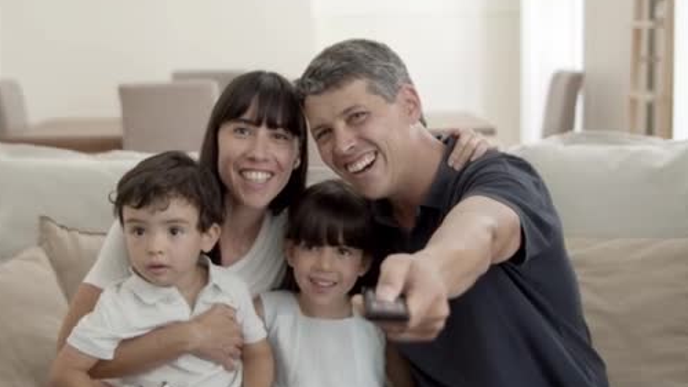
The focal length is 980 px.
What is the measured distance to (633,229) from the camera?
212 cm

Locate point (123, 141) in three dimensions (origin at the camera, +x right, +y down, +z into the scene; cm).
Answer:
(-113, -27, 502)

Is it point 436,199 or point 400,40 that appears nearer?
point 436,199

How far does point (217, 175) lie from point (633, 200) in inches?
35.2

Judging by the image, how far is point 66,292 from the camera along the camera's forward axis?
2.19m

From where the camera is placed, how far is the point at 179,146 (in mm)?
4897

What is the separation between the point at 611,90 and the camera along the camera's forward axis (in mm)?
5236

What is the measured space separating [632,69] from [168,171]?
3.42 meters

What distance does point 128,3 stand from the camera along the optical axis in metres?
7.19

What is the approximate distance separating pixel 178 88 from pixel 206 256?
3.07 metres

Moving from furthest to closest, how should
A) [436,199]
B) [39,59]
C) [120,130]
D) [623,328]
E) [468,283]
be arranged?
1. [39,59]
2. [120,130]
3. [623,328]
4. [436,199]
5. [468,283]

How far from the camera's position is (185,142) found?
16.1 ft

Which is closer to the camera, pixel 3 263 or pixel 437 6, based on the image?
pixel 3 263

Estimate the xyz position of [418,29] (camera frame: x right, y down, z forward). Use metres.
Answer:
(0.57, -1.26, 7.51)

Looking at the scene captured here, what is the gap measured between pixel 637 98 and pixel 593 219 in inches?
105

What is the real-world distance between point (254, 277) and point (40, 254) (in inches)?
21.8

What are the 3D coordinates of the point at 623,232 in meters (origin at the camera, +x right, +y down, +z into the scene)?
(0.60, 0.08, 2.12)

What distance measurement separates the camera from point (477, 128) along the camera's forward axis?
4.89 metres

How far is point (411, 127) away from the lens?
1743mm

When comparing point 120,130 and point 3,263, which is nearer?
point 3,263

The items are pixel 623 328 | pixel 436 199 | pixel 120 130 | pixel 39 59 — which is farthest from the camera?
pixel 39 59

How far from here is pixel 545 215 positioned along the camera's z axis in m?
1.48

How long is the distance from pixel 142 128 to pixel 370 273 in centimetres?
321
